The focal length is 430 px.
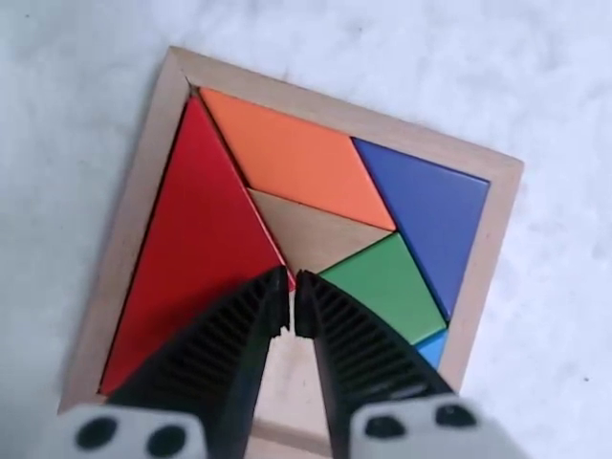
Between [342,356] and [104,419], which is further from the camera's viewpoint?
[342,356]

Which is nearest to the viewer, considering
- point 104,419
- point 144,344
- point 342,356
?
point 104,419

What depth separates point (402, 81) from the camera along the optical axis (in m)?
0.147

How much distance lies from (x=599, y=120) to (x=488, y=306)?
0.246ft

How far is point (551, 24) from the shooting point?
0.491 feet

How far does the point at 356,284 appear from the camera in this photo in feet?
0.452

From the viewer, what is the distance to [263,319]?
4.37 inches

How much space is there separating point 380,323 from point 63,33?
0.133 meters

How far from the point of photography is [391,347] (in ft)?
0.317

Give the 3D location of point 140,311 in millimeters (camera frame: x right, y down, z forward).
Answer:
(-50, 28, 135)

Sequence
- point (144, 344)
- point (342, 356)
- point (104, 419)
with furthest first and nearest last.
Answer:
point (144, 344), point (342, 356), point (104, 419)

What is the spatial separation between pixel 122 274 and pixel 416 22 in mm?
127

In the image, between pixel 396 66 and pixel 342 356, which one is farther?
pixel 396 66

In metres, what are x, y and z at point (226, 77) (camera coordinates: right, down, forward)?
(-0.023, -0.045, 0.136)

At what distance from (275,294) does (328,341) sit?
0.96 inches

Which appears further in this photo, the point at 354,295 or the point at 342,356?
the point at 354,295

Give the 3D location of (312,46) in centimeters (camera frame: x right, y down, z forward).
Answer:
(0.4, -5.9, 14.5)

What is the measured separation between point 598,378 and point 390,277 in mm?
82

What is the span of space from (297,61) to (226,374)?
10.2cm

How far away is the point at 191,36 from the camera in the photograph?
0.469 feet

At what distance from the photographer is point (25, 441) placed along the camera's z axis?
0.464 feet

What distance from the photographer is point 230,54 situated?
144 millimetres

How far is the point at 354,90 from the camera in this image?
14.6cm
